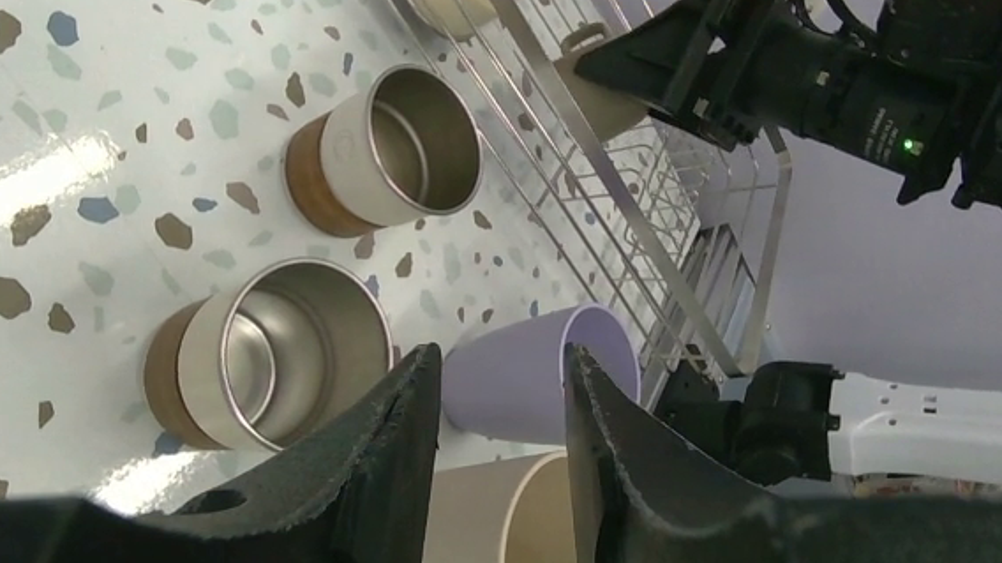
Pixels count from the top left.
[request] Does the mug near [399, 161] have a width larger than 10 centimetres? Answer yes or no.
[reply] No.
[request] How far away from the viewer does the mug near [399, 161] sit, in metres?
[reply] 0.398 metres.
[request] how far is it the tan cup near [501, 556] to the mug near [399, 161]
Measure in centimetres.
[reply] 22.5 centimetres.
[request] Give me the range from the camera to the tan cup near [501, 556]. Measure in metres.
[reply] 0.261 metres.
